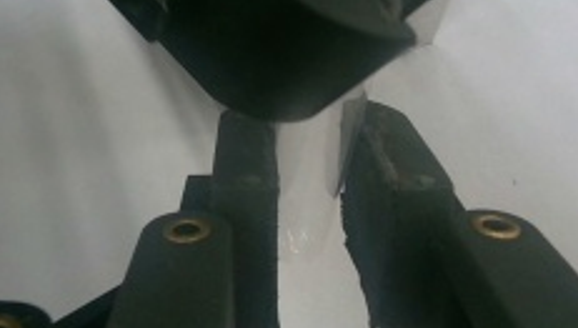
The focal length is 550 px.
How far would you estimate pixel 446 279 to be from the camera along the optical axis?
0.08 metres

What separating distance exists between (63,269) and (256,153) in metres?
0.14

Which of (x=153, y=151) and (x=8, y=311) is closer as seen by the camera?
(x=8, y=311)

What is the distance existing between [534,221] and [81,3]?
0.734 feet

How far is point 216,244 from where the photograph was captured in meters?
0.07

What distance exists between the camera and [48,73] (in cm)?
23.8

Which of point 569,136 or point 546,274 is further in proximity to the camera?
point 569,136

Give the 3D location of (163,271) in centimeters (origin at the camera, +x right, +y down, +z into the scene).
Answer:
(-1.5, 1.3, 6.5)

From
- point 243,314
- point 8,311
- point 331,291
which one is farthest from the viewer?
point 331,291

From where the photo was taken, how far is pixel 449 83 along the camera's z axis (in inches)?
9.54

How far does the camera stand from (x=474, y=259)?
68mm

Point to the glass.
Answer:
(311, 186)

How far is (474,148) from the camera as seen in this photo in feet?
0.74

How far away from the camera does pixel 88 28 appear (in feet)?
0.82

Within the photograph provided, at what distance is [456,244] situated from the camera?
0.07 metres

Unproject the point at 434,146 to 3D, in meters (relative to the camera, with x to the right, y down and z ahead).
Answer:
(0.060, -0.007, 0.226)

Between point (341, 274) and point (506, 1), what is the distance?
6.48 inches

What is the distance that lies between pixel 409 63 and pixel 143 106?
0.392ft
